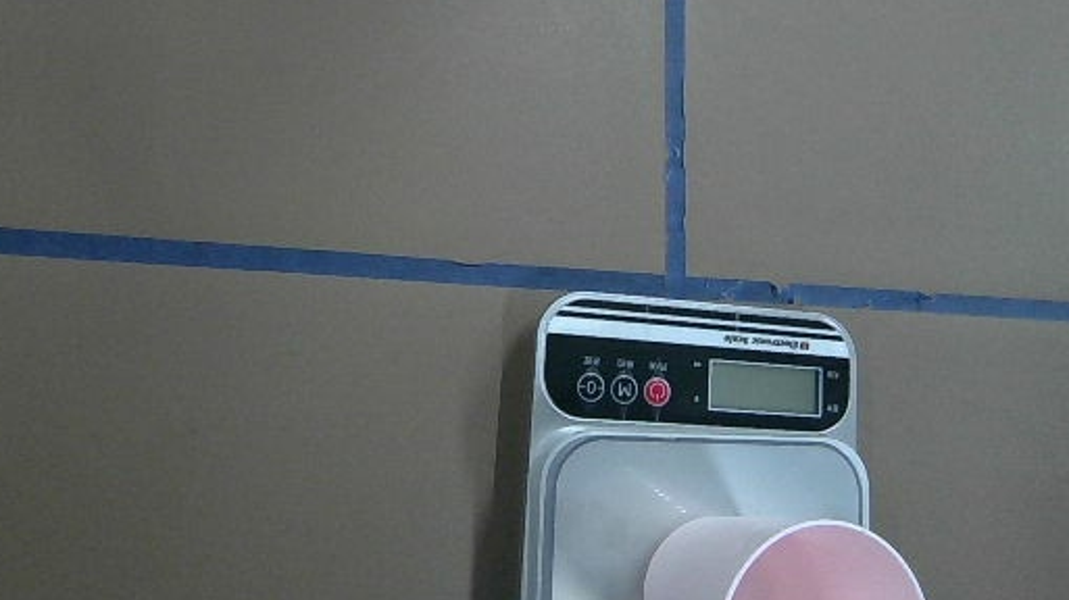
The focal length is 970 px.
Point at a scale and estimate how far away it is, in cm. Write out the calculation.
Location: (676, 411)
Endpoints: (525, 496), (868, 518)
Apparent span = sqrt((868 - 525)^2 + (518 - 496)^2) = 344 px
Physical span ≈ 14.7 cm
Distance = focal length * physical span / apparent span = 970 * 14.7 / 344 = 41.5 cm
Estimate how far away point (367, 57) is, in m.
0.41
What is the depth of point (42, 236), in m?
0.37
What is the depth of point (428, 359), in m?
0.40
